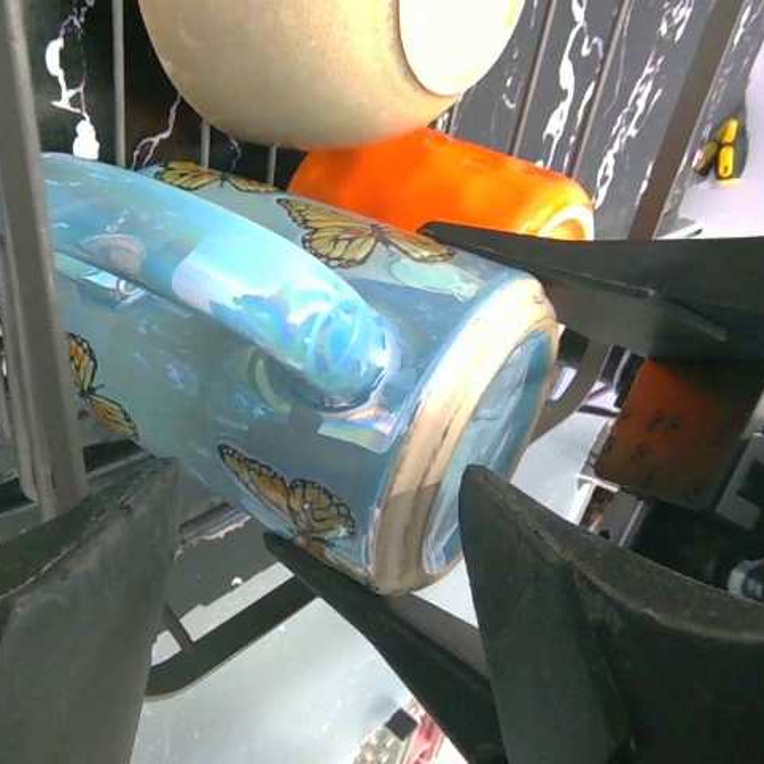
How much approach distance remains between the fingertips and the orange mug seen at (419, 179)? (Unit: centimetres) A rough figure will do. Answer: 10
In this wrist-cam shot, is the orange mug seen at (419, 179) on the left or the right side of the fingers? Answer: right
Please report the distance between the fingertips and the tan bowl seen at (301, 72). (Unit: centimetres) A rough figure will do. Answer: 9
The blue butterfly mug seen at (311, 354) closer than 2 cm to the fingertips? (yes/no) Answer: No.
